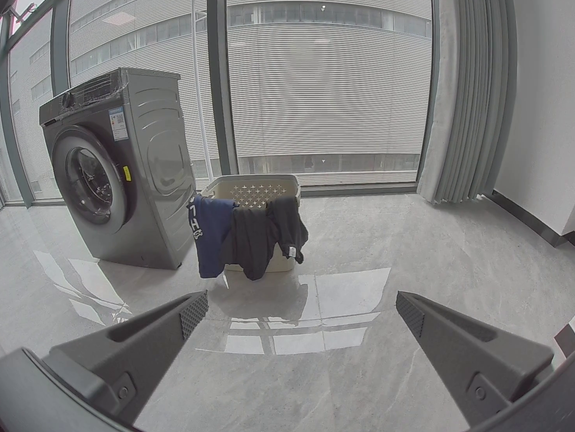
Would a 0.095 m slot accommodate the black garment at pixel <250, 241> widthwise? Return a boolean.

false

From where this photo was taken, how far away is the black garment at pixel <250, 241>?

0.678 m

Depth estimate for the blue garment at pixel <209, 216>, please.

0.658 m

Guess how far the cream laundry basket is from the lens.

0.921 m

